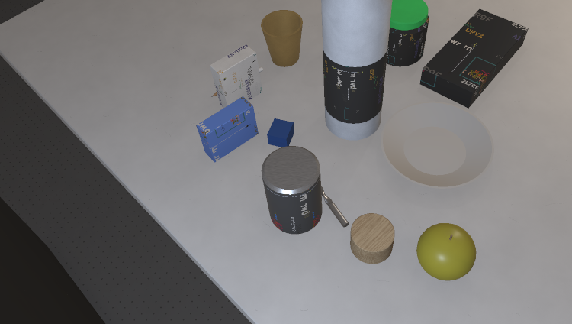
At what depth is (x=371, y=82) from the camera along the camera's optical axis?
725 mm

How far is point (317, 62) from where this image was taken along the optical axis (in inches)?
36.45

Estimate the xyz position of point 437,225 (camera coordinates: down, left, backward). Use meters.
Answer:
(0.078, -0.188, -0.663)

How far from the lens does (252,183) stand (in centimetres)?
78.7

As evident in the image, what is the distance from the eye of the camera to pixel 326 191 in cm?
76.9

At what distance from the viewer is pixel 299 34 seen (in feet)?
2.867

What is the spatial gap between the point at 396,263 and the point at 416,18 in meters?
0.385

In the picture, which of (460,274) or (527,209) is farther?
(527,209)

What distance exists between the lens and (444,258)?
63.2 cm

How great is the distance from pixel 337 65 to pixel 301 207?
194 mm

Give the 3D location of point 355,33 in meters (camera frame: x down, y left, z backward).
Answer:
(-0.157, -0.085, -0.648)

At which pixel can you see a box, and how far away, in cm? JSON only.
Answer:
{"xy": [473, 57], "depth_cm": 85.1}

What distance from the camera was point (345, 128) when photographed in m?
0.801

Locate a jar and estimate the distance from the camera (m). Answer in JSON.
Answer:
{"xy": [407, 30], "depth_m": 0.838}

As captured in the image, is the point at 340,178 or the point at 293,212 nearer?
the point at 293,212

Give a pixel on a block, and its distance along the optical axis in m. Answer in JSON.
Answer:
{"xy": [281, 133], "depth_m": 0.808}

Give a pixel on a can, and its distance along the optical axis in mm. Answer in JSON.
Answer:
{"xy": [293, 189], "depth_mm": 645}

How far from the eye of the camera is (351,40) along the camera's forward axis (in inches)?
25.96

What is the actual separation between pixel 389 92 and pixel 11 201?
1290mm

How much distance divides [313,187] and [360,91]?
16.4 centimetres

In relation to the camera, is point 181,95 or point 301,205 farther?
point 181,95
